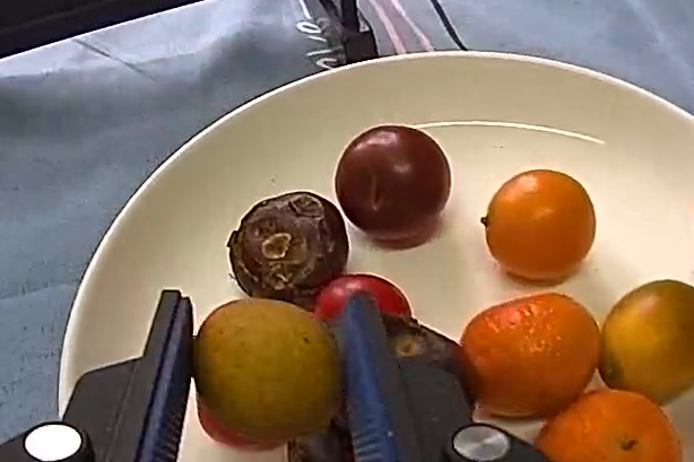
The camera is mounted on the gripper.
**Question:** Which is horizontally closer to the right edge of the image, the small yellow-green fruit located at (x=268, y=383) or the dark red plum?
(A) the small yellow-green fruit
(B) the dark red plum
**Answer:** (B)

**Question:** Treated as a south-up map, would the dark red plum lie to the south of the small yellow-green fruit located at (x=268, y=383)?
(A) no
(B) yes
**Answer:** (B)

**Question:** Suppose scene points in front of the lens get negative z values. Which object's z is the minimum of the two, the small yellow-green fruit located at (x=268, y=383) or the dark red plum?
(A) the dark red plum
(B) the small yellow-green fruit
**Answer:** (A)

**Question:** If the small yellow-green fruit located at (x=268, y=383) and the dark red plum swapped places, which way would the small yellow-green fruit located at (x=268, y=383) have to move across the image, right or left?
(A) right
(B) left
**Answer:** (A)

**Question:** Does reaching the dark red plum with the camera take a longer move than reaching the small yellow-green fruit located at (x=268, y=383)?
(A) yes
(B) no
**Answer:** (A)

